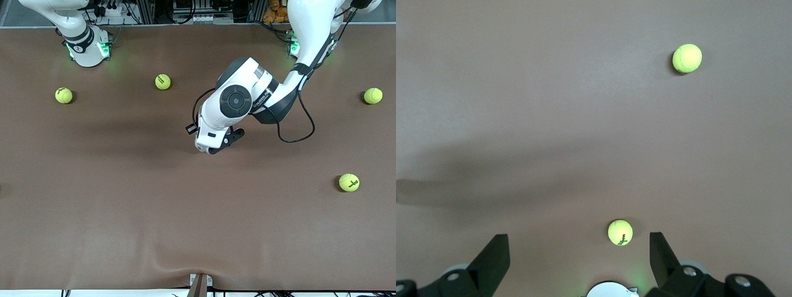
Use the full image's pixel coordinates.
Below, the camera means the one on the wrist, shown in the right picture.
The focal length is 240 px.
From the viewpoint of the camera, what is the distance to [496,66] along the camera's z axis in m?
0.61

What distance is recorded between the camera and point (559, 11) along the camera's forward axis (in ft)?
1.92

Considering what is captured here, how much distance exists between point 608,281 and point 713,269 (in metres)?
0.32

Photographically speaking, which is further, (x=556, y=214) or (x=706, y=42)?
(x=556, y=214)

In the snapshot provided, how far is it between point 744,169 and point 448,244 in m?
0.88

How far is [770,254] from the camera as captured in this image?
0.71 metres

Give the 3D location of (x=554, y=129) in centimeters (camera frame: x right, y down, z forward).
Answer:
(-11.1, -5.5, 64.0)

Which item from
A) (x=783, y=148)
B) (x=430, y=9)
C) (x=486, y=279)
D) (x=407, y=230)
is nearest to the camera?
(x=486, y=279)

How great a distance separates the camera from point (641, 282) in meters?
0.73

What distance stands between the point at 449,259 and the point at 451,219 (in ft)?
0.43

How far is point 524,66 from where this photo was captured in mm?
609

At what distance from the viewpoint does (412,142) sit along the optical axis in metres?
0.65

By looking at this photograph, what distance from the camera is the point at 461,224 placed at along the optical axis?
0.69 meters

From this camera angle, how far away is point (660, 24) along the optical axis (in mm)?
590

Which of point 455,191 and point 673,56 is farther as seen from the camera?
point 455,191

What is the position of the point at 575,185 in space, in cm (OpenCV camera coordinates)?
(-5.5, 10.0, 66.9)

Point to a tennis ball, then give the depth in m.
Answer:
[620, 232], 0.648 m

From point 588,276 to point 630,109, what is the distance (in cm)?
51.3
